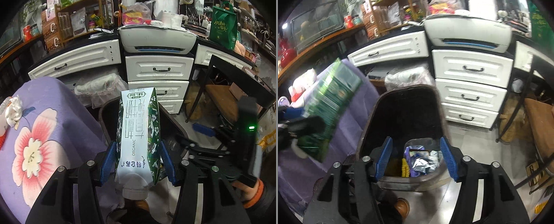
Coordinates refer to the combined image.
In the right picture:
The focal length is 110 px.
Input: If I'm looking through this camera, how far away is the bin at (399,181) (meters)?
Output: 0.150 m
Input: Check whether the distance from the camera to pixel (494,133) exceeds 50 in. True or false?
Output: false
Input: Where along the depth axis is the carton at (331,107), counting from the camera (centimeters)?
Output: 18.0 cm
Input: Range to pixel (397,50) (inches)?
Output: 22.0 in
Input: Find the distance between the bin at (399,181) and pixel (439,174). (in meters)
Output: 0.069 m
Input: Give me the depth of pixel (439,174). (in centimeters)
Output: 14.8 cm
